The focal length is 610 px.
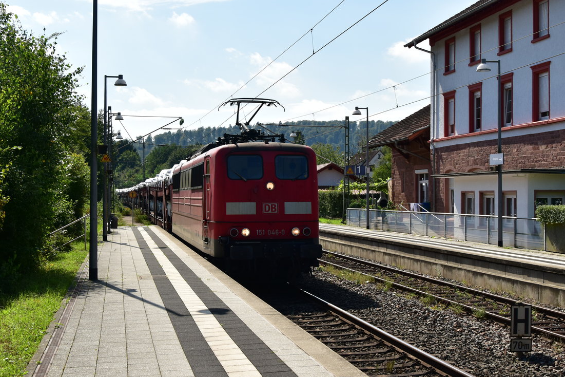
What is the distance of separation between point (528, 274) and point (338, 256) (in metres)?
8.78

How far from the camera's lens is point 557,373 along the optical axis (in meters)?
7.71

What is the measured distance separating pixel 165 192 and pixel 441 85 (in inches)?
582

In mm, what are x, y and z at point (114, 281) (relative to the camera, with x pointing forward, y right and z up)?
(13105, -3603, -2000)

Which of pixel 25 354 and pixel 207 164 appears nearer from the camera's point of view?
pixel 25 354

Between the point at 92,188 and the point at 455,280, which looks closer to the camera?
the point at 92,188

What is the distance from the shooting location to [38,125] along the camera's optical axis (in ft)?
45.0

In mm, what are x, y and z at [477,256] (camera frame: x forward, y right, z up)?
(15294, 4891, -1706)

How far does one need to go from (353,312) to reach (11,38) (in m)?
9.89

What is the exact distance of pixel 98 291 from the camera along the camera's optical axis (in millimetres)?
11652

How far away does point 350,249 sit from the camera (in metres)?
23.8

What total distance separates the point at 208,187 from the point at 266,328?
6.44 meters

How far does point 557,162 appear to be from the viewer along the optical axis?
2260 cm

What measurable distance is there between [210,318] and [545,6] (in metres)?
20.1

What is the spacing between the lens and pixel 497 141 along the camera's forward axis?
87.6ft

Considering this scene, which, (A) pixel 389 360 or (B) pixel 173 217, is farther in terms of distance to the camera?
(B) pixel 173 217

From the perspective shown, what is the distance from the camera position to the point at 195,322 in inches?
343

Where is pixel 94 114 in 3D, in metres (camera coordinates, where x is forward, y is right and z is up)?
(13.75, -4.23, 1.65)

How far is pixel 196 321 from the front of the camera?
877 cm

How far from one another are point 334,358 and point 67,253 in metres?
13.7

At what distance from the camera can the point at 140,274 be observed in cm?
1437

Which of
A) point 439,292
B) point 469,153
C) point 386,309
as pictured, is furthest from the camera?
point 469,153

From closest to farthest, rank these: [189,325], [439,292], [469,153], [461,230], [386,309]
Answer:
1. [189,325]
2. [386,309]
3. [439,292]
4. [461,230]
5. [469,153]
